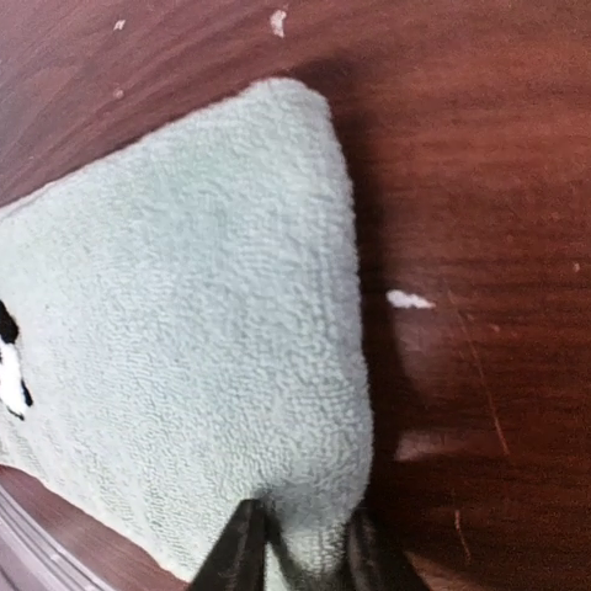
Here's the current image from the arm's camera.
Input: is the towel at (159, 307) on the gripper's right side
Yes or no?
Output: no
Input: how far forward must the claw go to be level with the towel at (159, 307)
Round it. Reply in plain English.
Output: Projected onto the approach axis, the distance from the fingertips to the towel at (159, 307) comes to 0.03 m.
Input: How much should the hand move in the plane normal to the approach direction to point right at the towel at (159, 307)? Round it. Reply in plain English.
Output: The sideways and vertical offset from the gripper's axis to the towel at (159, 307) is 0.04 m to the left and 0.04 m up.
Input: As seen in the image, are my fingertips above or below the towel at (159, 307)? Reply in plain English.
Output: The fingertips appear below the towel at (159, 307) in the image.
